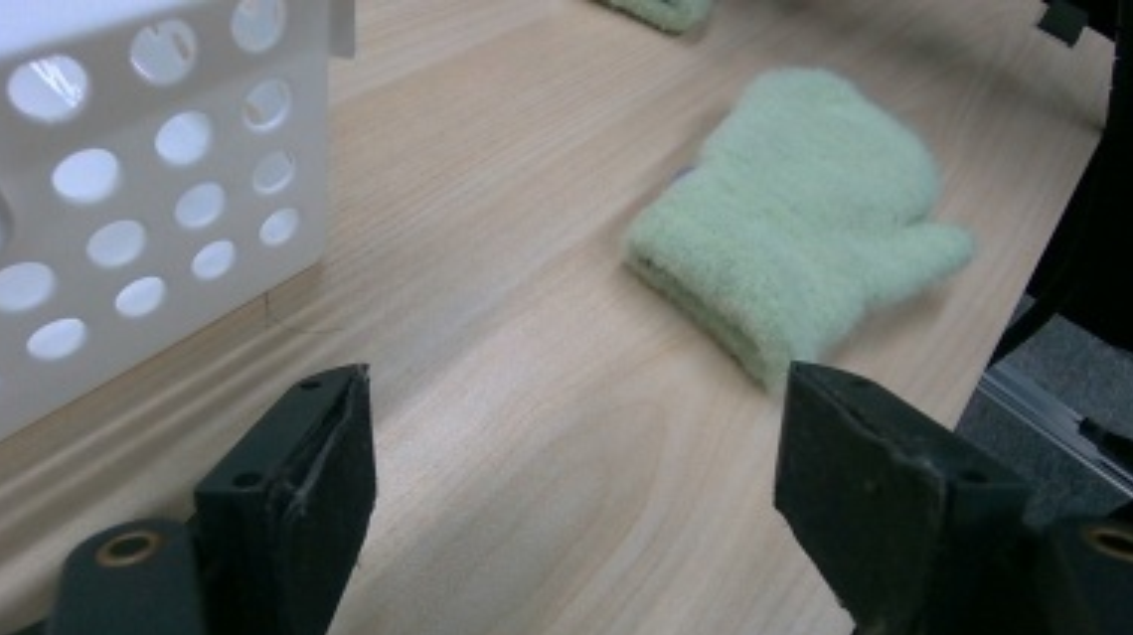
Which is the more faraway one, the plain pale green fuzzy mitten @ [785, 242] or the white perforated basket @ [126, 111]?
The plain pale green fuzzy mitten is the farther one.
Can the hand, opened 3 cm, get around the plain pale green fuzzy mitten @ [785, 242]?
no
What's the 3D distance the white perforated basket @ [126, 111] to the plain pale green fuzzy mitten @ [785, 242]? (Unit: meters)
0.144 m or so.
